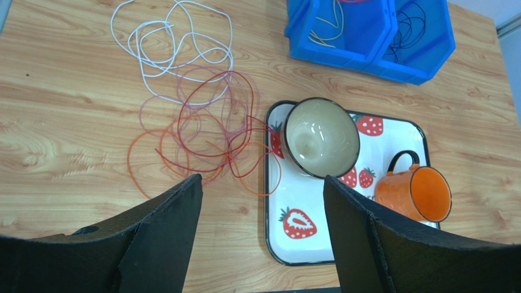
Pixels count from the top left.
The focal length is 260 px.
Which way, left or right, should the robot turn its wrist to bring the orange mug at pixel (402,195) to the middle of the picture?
Right
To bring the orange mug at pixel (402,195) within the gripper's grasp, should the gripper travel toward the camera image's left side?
No
